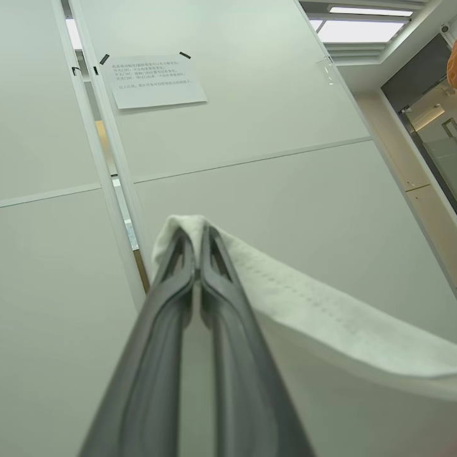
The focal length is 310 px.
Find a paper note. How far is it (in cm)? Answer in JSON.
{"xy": [157, 81], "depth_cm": 105.1}
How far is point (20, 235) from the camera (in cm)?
74.5
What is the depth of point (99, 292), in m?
0.75
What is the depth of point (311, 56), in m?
1.36
